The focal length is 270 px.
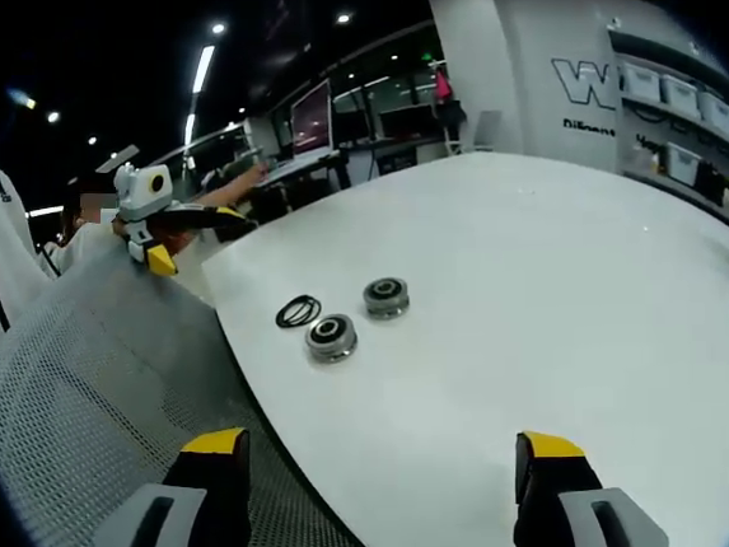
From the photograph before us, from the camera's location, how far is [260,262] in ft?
1.412

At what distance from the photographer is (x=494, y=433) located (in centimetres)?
12.4

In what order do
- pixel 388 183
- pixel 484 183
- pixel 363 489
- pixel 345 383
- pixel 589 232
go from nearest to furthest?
pixel 363 489
pixel 345 383
pixel 589 232
pixel 484 183
pixel 388 183

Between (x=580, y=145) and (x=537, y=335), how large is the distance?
8.257ft

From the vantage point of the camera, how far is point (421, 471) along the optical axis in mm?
117

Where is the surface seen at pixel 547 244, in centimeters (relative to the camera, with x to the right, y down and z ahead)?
(23.2, -4.3, 28.5)

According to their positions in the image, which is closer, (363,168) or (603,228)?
(603,228)

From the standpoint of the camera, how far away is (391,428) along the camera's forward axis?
146mm

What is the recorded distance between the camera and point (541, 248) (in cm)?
28.2

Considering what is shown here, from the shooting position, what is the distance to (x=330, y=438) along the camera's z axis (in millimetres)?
148

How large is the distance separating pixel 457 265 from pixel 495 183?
39.0 centimetres

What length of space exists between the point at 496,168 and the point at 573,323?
684mm

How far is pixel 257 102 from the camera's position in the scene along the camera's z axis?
4185 mm

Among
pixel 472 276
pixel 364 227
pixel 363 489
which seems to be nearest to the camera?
pixel 363 489

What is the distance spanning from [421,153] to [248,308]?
7.762 feet

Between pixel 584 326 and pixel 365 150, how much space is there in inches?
87.15

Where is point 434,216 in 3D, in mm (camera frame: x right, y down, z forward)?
(114, -95, 428)

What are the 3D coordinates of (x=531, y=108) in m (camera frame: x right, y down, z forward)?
(1.406, -1.510, 1.700)

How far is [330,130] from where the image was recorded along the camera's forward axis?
69.2 centimetres

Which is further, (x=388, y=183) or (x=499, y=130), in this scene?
(x=499, y=130)

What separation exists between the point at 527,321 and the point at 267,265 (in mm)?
366

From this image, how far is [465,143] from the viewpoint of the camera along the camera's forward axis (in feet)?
7.257

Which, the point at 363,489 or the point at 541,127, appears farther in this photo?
the point at 541,127
